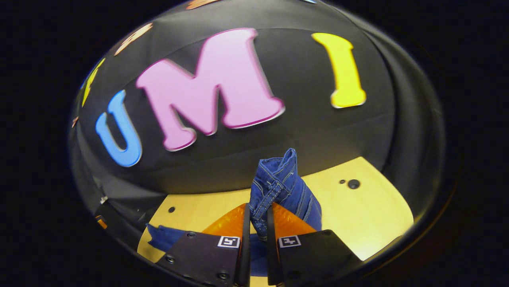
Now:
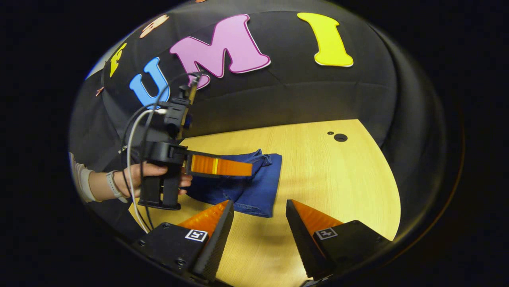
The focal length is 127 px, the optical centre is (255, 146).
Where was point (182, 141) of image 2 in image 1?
[165, 198]
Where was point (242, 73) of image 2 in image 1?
[243, 128]
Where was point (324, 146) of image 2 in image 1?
[340, 197]
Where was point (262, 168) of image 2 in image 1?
hidden
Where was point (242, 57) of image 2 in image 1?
[244, 102]
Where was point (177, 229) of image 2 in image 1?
on the gripper
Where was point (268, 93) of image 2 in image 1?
[275, 150]
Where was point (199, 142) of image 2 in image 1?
[189, 203]
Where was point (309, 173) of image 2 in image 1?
[337, 230]
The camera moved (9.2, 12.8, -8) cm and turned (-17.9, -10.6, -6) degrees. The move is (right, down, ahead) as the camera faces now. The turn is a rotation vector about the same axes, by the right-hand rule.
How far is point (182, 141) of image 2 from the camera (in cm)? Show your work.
Match in image 1: (165, 198)
Lens distortion: too large to triangulate
Depth by eye ≈ 80.9 cm
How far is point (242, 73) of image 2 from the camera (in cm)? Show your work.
Match in image 1: (243, 128)
Lens distortion: too large to triangulate
Depth by eye ≈ 38.7 cm
